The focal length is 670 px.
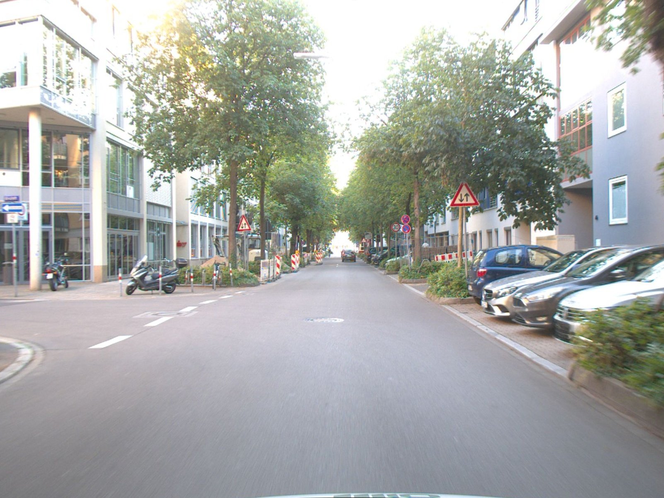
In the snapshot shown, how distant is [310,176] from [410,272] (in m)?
25.0

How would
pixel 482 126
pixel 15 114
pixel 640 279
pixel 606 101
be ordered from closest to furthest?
pixel 640 279 → pixel 482 126 → pixel 606 101 → pixel 15 114

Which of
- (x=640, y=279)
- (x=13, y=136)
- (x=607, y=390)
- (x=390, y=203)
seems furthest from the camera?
(x=390, y=203)

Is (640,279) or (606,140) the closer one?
(640,279)

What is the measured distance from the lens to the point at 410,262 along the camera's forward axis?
36939 millimetres

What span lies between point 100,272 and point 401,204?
2003 cm

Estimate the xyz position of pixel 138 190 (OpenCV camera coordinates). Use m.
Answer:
(-10.53, -3.06, 36.88)

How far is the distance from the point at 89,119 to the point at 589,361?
88.0ft

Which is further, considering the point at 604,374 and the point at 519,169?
the point at 519,169

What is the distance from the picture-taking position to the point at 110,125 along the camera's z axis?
1245 inches

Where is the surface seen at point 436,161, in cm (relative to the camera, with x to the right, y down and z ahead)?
(305, -243, 1943)

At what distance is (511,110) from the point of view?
17.9m

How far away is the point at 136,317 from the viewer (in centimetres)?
1531

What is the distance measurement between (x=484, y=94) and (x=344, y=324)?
323 inches

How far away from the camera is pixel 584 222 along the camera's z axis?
92.8 feet

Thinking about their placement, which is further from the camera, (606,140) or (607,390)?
(606,140)

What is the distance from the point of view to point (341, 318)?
14432mm

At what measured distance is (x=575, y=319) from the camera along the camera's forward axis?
308 inches

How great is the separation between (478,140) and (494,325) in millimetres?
6982

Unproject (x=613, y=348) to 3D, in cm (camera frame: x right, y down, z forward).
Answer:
(304, 103, 715)

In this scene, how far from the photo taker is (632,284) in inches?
364

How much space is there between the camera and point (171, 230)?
4316 centimetres

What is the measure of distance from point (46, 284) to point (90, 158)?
562 cm
